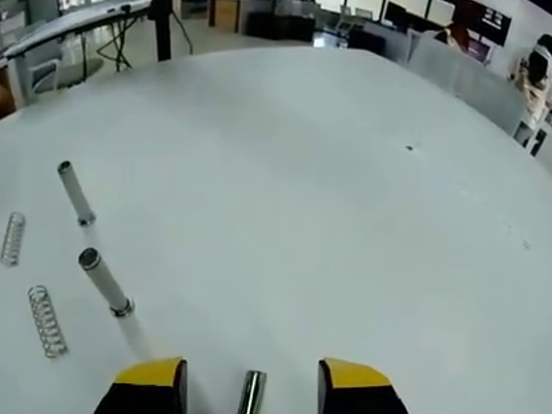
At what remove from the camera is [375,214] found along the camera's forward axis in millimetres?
248

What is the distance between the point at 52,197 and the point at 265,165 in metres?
0.213

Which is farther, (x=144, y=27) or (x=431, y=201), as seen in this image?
(x=144, y=27)

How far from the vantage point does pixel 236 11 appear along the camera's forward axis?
3.718 meters

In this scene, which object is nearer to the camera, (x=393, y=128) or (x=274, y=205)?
(x=274, y=205)

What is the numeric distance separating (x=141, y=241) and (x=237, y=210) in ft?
0.260

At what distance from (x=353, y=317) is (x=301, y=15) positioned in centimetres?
494.2

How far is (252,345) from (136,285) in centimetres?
8.5

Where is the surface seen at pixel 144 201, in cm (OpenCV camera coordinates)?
(-11.0, -0.7, 21.9)

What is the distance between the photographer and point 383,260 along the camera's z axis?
0.692 feet

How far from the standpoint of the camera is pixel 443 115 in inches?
21.26

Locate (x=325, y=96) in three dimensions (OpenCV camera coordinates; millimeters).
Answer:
(86, -187, 447)

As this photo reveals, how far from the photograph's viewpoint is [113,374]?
0.389 feet

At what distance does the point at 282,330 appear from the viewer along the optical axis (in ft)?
0.520

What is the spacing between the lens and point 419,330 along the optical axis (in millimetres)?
169

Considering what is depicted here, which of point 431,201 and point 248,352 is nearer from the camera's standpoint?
point 248,352

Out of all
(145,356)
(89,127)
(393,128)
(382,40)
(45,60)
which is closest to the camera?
(145,356)

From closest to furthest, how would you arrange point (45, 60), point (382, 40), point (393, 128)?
point (393, 128) < point (45, 60) < point (382, 40)

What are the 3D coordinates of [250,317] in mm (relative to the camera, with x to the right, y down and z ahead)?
(-14, 67, 161)

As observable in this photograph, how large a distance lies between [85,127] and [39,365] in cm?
30.6

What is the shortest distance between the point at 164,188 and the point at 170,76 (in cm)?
32.5

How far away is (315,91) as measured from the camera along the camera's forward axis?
18.08 inches

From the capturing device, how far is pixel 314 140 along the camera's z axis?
0.327 m
